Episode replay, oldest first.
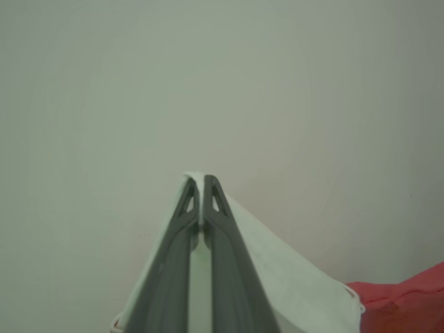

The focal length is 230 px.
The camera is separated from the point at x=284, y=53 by 16 inches.
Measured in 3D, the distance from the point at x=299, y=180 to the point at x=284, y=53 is 9 inches.
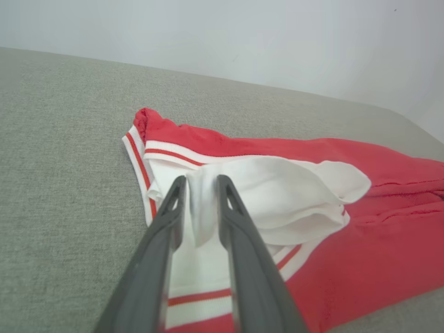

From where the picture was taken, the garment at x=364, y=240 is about 8 inches away.
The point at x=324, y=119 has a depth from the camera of 15 inches.
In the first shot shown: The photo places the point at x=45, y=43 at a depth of 9 inches.
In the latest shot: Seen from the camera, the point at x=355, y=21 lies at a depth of 23 inches.
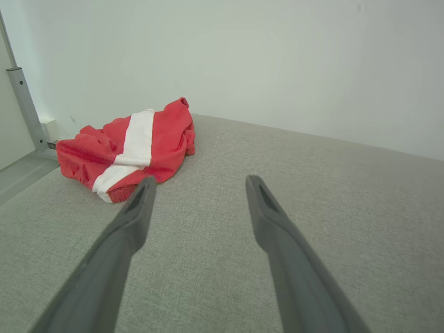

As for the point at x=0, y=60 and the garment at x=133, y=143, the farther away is the point at x=0, y=60.
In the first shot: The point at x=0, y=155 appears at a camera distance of 8 inches.
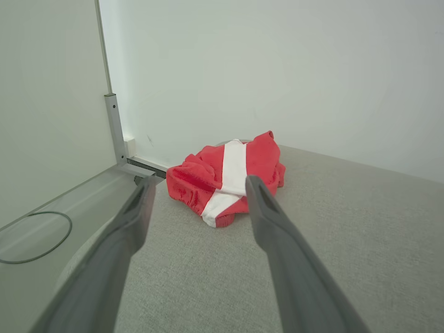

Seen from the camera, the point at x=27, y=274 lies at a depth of 23 inches.
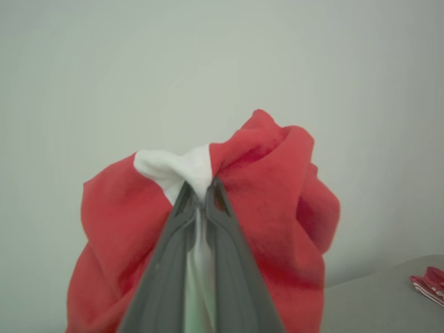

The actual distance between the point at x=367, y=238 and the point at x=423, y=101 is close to 15 inches.
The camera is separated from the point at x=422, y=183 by 26 inches.
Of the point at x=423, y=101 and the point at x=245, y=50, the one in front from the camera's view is the point at x=245, y=50.
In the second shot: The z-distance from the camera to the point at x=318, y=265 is 7 inches.
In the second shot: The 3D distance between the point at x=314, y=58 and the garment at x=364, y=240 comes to 22 inches.
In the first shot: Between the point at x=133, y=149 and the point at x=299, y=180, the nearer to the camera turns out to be the point at x=133, y=149.
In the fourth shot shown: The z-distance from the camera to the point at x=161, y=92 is 33 inches.
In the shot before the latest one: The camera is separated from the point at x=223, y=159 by 15 inches.
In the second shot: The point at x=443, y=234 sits 9 inches from the camera.
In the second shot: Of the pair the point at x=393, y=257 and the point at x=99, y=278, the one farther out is the point at x=393, y=257.
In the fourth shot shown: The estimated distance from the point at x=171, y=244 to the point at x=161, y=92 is 28 inches.
